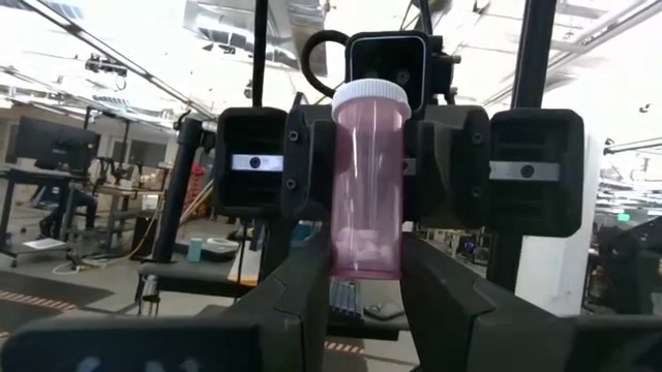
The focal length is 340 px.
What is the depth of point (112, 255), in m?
3.770
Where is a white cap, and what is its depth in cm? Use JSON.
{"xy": [375, 88], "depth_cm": 10.3}
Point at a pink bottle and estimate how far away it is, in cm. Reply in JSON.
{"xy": [370, 107], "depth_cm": 10.3}
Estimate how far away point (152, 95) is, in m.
4.504
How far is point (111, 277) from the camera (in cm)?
324.4
